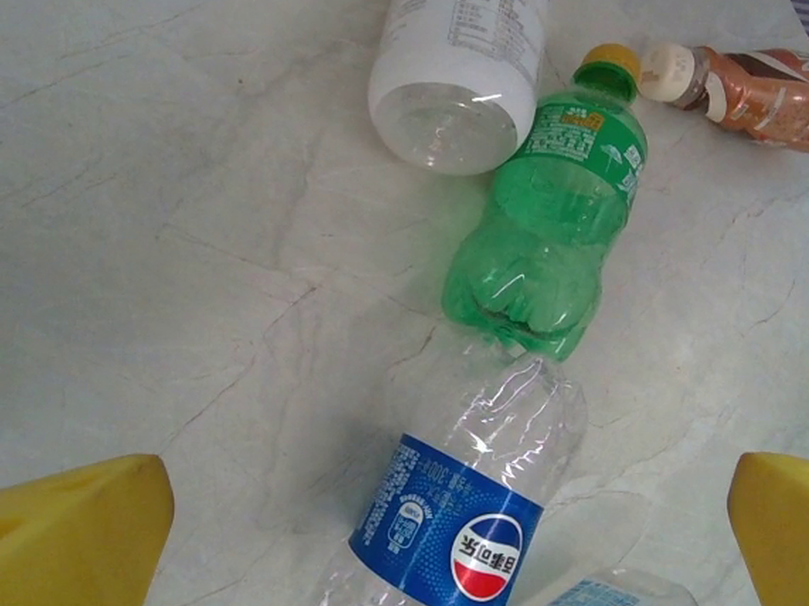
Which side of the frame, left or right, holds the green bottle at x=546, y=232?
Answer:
Right
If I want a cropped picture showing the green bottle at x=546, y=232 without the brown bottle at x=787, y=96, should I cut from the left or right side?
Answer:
Right
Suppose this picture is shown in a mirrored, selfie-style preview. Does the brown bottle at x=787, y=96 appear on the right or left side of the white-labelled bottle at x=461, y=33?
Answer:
Left
